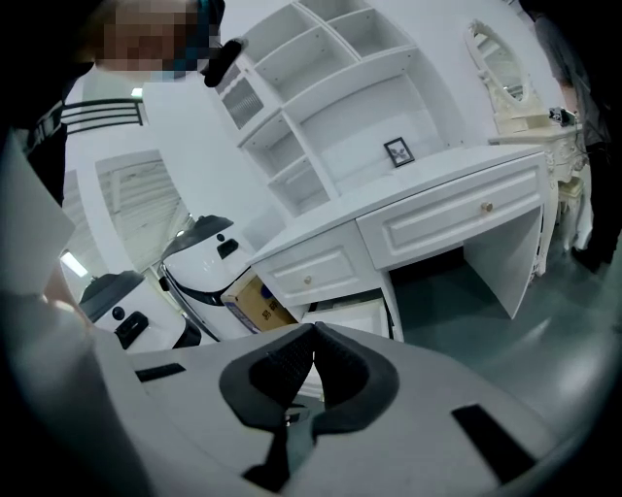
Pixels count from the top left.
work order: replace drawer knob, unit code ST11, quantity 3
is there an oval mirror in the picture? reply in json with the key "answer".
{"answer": "yes"}

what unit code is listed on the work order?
the unit code listed is ST11.

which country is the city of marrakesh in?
marrakesh is in morocco.

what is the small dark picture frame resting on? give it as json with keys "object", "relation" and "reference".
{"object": "picture frame", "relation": "on", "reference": "white desk"}

Figure out whether the spot at pixel (426, 306) or the desk at pixel (438, 210) is nearer the camera.
desk at pixel (438, 210)

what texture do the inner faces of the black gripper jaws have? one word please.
ridged

